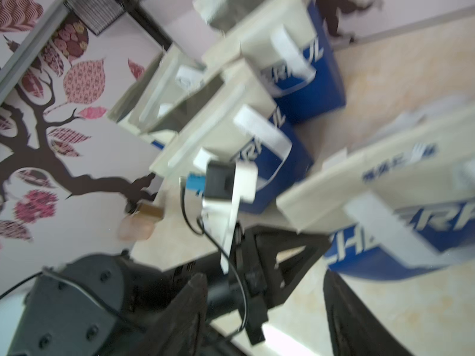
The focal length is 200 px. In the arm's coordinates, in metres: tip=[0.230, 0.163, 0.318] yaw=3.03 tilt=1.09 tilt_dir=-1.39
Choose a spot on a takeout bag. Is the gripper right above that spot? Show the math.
Takeout bag: pixel (278, 36)
Going straight down, the gripper lands at: (358, 297)
Gap right in the image ≈ -0.010 m
Gap up in the image ≈ 0.326 m
Image right, in the arm's axes = (cos(yaw), sin(yaw)) = (cos(3.03), sin(3.03)) = (-0.994, 0.111)
Image up, in the arm's axes = (-sin(yaw), cos(yaw)) = (-0.111, -0.994)
Move = gap right × image right + gap up × image up = -0.010 × (-0.994, 0.111) + 0.326 × (-0.111, -0.994) = (-0.026, -0.325) m
Goal = tip + move = (0.230, 0.163) + (-0.026, -0.325) = (0.204, -0.162) m
Length of the move = √((-0.026)² + (-0.325)²) = 0.326 m
Lined up (within 0.02 m)? 0.326 ≥ 0.02, so no
